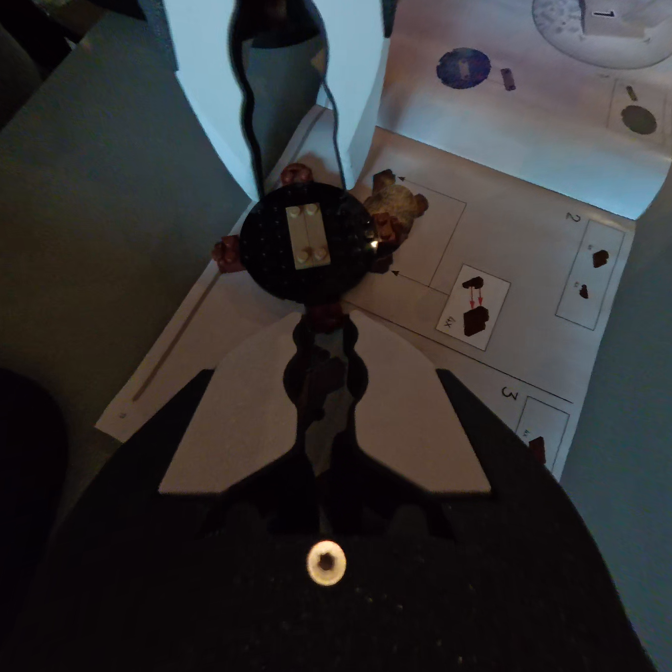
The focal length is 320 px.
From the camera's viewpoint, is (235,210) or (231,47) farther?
(235,210)

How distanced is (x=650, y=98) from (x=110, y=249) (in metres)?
0.298

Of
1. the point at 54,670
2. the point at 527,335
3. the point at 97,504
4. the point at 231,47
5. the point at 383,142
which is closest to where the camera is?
the point at 54,670

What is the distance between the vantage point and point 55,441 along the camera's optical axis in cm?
12.8

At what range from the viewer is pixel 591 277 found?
15.4 cm

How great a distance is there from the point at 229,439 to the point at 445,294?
0.118 meters

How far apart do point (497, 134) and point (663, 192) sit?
88mm

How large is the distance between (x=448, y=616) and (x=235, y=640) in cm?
2.9

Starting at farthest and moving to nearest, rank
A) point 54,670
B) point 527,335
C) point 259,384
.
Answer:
point 527,335 → point 259,384 → point 54,670

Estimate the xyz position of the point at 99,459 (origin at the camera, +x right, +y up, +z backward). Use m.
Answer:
(-0.098, -0.051, -0.130)

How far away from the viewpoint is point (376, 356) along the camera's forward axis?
0.100m

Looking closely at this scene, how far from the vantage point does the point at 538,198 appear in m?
0.166

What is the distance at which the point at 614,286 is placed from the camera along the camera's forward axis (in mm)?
153

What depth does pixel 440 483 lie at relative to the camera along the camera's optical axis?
6.5 cm

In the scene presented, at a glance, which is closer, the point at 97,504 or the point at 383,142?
the point at 97,504

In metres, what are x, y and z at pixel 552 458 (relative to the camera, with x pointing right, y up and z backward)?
(0.087, -0.049, -0.131)

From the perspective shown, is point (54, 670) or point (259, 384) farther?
point (259, 384)

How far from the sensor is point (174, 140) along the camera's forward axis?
0.584ft

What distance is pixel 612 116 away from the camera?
172 mm

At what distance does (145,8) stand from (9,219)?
12.4 cm

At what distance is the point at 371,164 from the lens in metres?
0.172

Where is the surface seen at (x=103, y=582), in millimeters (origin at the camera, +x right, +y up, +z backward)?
(-36, -38, -49)

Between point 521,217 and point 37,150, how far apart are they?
0.260 meters
